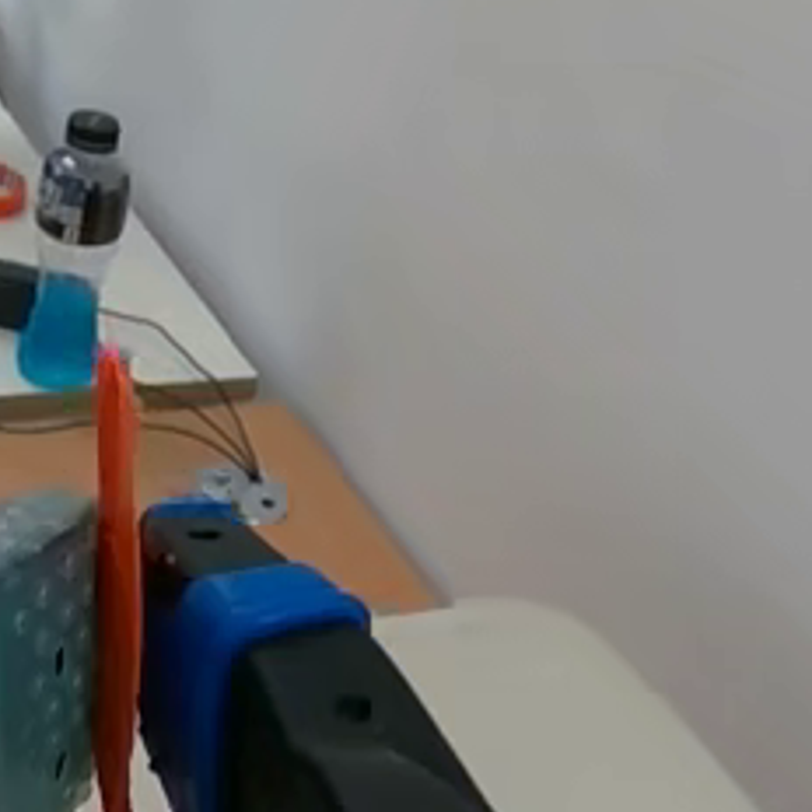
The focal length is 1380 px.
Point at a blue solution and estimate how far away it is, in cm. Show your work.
Position in the image: (64, 316)
Endpoints: (57, 274), (57, 390)
Apparent size = 390 − 274 = 116 px
Physical size ≈ 9.4 cm
Distance = focal length × physical size / apparent size = 1380 × 9.4 / 116 = 111.8 cm
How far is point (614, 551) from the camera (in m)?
0.860
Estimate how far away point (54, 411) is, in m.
1.110
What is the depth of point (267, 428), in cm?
115.1
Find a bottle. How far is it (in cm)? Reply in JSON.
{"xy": [85, 183], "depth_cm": 101.4}
